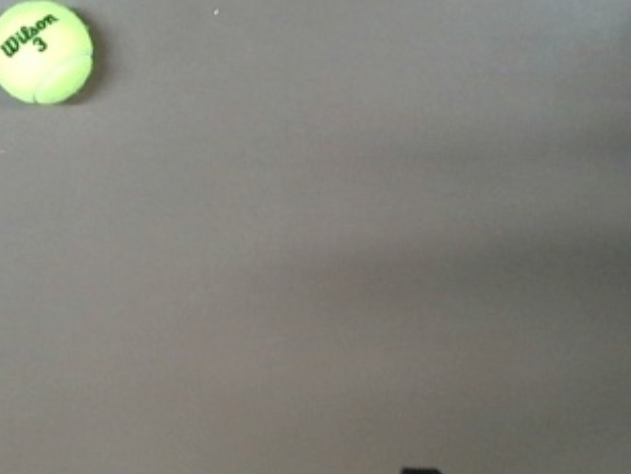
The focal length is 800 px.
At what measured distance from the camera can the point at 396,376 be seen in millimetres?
630

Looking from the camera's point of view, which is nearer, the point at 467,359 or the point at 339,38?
the point at 339,38

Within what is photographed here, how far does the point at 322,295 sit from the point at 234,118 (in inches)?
5.85

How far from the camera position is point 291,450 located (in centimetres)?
63.1

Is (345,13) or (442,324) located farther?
(442,324)

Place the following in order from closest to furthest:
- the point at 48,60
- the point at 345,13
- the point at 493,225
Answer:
the point at 48,60 → the point at 345,13 → the point at 493,225

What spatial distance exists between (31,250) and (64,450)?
160 millimetres

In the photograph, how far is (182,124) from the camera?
1.865 feet

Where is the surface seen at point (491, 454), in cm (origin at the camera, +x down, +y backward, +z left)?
(17.0, -65.4, -13.6)

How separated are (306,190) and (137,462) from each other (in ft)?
0.82

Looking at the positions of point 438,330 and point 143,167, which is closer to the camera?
point 143,167

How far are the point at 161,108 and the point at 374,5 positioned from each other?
0.17m

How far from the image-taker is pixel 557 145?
61.1 centimetres

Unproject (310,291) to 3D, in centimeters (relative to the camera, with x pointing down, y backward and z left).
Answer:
(4.1, -60.7, 0.5)

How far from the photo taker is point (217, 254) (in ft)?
1.94

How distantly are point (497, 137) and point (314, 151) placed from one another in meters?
0.14

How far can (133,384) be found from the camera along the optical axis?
0.60 m

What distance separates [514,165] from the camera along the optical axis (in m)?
0.61

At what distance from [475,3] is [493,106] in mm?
75

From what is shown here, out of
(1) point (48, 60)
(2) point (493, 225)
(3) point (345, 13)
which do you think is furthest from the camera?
(2) point (493, 225)

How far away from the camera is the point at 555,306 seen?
0.64 m

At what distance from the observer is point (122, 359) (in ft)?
1.96

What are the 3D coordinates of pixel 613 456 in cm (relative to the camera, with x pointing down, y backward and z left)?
(17.3, -66.8, -23.3)
